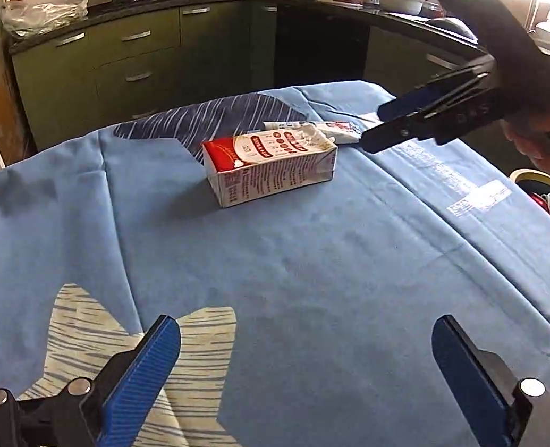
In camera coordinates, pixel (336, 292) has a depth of 21.7 centimeters.
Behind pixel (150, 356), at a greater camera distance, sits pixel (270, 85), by 154.4 centimeters.
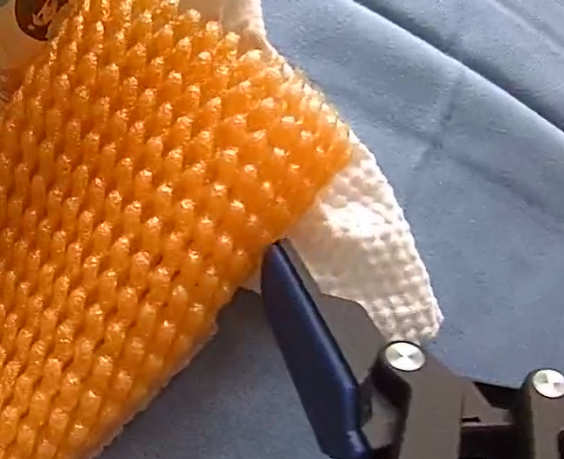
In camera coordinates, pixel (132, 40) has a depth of 10.7 centimeters.
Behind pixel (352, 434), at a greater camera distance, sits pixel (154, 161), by 3.1 centimeters.
